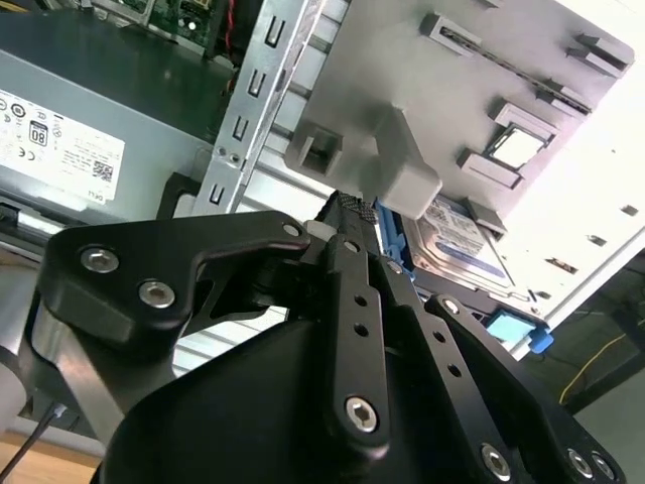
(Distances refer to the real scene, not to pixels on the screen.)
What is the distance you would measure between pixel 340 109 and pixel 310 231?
0.781 ft

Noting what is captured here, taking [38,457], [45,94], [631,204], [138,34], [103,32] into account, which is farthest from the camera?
[38,457]

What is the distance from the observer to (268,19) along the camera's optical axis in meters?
0.16

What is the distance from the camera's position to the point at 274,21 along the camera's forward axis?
0.521 feet

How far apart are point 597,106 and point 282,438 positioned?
0.39 metres

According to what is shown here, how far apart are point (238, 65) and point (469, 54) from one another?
0.19m

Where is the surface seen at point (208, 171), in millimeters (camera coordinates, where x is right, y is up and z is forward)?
(-56, 34, 197)

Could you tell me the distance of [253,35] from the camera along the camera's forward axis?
0.533 ft

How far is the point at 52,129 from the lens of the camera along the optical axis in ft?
0.66

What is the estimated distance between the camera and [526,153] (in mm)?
343

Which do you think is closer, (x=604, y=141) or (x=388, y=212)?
(x=388, y=212)

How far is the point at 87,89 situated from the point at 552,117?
0.34m

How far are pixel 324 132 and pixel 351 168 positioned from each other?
0.148ft

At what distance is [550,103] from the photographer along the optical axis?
0.31m

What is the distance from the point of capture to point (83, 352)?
68 millimetres

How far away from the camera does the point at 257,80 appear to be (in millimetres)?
171

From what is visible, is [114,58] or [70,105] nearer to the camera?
[70,105]

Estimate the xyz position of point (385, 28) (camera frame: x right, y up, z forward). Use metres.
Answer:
(0.050, 0.163, 0.306)

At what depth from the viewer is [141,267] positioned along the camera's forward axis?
0.08 m

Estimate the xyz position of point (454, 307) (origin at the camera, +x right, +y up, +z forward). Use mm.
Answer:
(40, -20, 119)

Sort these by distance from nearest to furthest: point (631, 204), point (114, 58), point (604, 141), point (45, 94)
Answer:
point (45, 94) < point (114, 58) < point (604, 141) < point (631, 204)

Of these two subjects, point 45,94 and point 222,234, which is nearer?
point 222,234

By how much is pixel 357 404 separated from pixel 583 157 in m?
0.39
